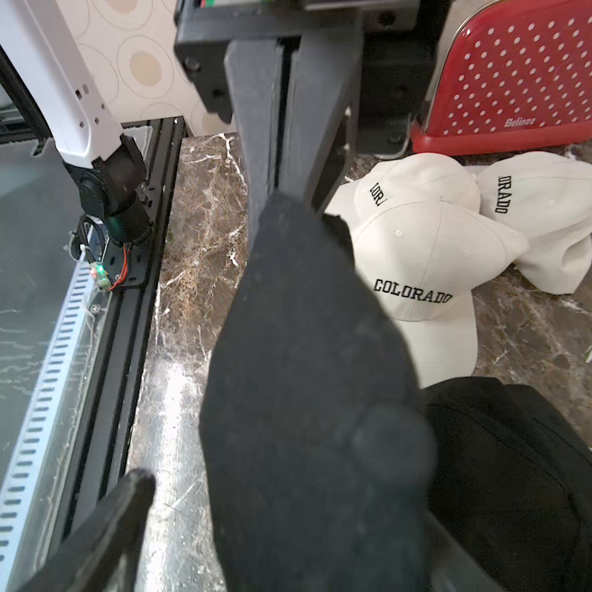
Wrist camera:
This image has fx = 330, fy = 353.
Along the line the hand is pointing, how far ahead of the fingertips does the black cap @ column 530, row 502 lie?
74 mm

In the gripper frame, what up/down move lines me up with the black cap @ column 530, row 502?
down by 119 mm

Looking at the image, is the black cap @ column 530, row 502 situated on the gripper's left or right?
right

